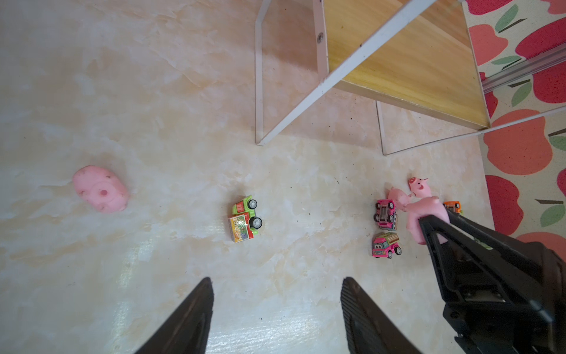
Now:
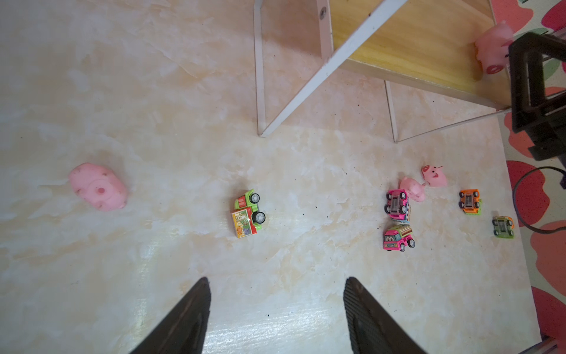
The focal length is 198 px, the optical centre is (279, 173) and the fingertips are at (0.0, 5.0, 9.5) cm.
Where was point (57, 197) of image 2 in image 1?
[58, 198]
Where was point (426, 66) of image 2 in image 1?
[411, 88]
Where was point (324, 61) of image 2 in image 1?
[320, 81]
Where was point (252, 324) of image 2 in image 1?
[246, 327]
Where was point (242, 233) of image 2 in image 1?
[239, 238]
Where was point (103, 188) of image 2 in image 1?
[106, 190]
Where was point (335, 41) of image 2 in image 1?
[330, 64]
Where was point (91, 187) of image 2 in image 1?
[95, 189]
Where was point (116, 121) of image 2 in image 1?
[120, 125]
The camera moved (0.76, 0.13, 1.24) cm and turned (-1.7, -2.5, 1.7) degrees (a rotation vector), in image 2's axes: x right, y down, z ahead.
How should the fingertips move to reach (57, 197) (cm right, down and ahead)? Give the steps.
Same point in image 1: (58, 198)
Lens distortion: small
Without the rotation = (58, 198) rotated by (1.7, 2.5, -1.7) degrees = (78, 197)
Shift in x = 78 − 57 = 21 px
Pixels from centre = 78 − 279 = -201 px
Depth = (focal length × move right − pixels from centre × move ahead) / shift = (198 × 0.76 − (-201) × 1.24) / 21 = (150.48 − (-249.24)) / 21 = 399.72 / 21 = 19.0 cm
Right of the camera = (x − centre x) × depth / focal length = (57 − 279) × 19.0 / 198 = -21.3 cm
Down from the camera = (y − centre y) × depth / focal length = (197 − 173) × 19.0 / 198 = 2.3 cm
Offset = (right, down, depth) − fingertips = (-21.3, 2.3, 19.0) − (0.0, 5.0, 9.5) = (-21.3, -2.7, 9.5) cm
Between the fingers? no
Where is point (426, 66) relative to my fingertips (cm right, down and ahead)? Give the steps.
Same point in image 1: (411, 88)
Lens distortion: small
Without the rotation = (411, 88) rotated by (1.7, 2.5, -1.7) degrees = (423, 74)
Shift in y = 74 − 66 = 8 px, too small to triangulate
Estimated depth ≈ 18.8 cm
Right of the camera ≈ 14.1 cm
Down from the camera ≈ -9.5 cm
Offset = (right, down, depth) − fingertips = (14.1, -9.5, 18.8) − (0.0, 5.0, 9.5) = (14.1, -14.5, 9.3) cm
Between the fingers? no
